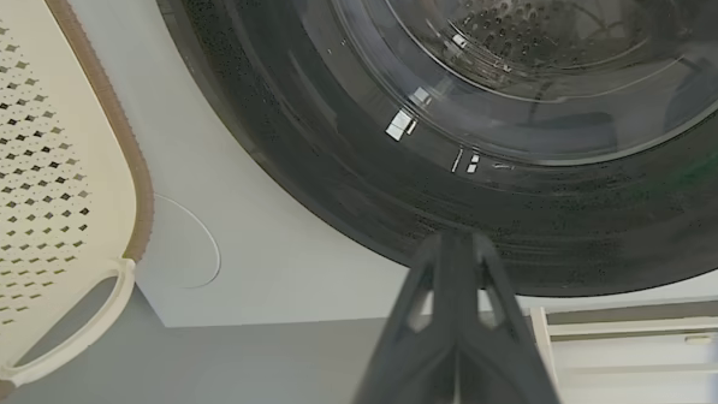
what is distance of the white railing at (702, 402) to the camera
About 1405 millimeters.
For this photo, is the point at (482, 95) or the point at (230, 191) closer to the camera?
The point at (482, 95).
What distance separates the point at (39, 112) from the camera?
About 443 millimeters.
